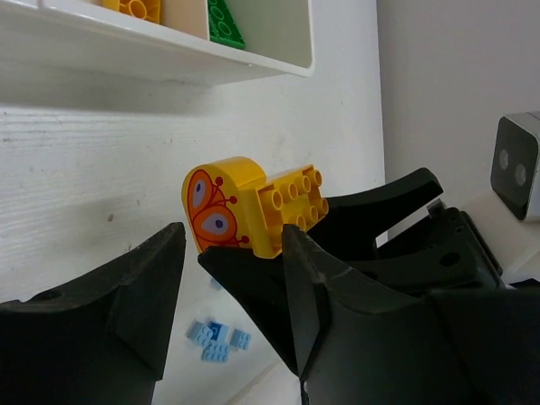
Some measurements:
1. With one ping from a sonar on the camera, would it pick up the echo off the yellow-orange lego @ 236,207 before the one off the green brick @ 225,33?
yes
2. Towing the yellow-orange lego @ 236,207 and the green brick @ 225,33 away from the lens together, is the yellow-orange lego @ 236,207 the trailing one?
yes
